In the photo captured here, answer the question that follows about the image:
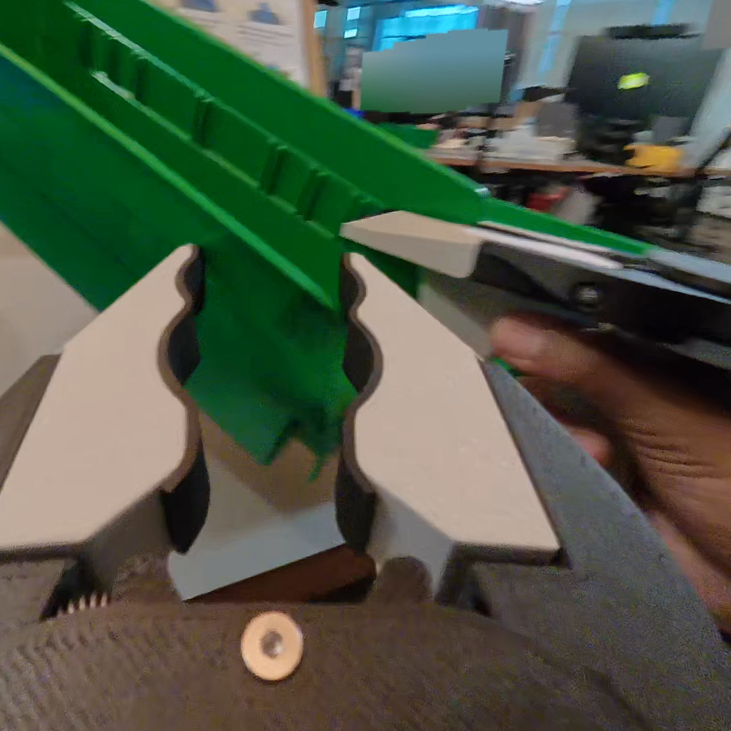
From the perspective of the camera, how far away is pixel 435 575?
73 mm

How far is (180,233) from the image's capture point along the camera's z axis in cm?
14.3

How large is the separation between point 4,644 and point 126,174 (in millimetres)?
131

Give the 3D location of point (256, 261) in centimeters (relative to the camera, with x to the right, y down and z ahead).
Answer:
(-3.0, -2.9, 13.3)

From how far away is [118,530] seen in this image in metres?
0.06

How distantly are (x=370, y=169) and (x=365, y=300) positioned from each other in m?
0.12

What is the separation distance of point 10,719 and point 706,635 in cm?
7.1

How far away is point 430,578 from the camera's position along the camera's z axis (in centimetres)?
6.7

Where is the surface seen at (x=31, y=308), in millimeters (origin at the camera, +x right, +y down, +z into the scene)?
(-279, -48, 382)

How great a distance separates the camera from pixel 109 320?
94 mm

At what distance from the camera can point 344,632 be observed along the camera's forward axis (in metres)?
0.06

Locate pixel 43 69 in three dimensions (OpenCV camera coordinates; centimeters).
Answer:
(-19.1, -17.7, 25.5)

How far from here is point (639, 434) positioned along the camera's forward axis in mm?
182

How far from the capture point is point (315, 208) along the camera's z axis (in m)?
0.23

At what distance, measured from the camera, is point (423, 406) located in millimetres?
87
